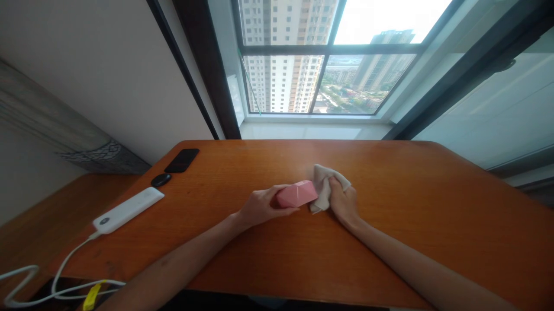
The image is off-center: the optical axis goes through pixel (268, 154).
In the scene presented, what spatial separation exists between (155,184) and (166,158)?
17.1 cm

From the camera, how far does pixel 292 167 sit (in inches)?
19.21

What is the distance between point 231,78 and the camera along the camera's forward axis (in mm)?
1580

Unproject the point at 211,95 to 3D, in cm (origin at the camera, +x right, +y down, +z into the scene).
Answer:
(-24.6, -33.6, 57.8)

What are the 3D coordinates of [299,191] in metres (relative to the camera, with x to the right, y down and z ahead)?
(0.072, 0.115, 0.305)

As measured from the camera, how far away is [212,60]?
19.09 inches

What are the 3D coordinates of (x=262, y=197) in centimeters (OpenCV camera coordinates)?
(-1.4, 13.1, 30.3)

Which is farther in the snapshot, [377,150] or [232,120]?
[232,120]

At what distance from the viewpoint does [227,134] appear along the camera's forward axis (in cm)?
75.8

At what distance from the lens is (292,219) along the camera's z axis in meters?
0.353

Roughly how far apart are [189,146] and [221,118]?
0.239m

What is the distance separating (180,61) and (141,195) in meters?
0.548

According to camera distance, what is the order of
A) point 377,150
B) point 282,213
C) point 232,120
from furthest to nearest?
point 232,120, point 377,150, point 282,213

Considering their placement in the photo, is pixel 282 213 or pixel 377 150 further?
pixel 377 150

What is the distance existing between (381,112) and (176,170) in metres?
2.665

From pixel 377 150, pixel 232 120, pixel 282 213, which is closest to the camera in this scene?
pixel 282 213

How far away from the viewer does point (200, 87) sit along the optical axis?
0.506 m

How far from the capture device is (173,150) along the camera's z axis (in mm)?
609

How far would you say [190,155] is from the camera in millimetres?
579

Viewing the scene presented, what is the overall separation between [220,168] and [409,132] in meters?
0.964

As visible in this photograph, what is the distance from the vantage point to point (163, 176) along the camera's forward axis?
48.1cm

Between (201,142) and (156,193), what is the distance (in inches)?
13.93
